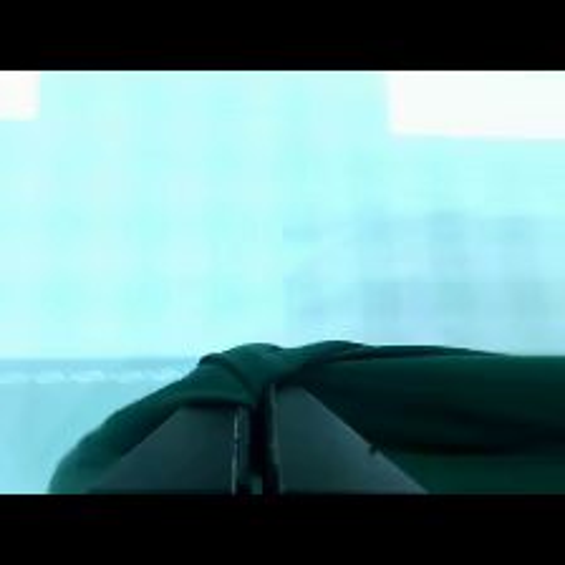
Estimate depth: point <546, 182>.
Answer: 65.5 cm
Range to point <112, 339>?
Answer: 56.3 cm
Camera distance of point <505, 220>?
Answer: 63.7 cm
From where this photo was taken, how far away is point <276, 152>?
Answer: 62.3 cm
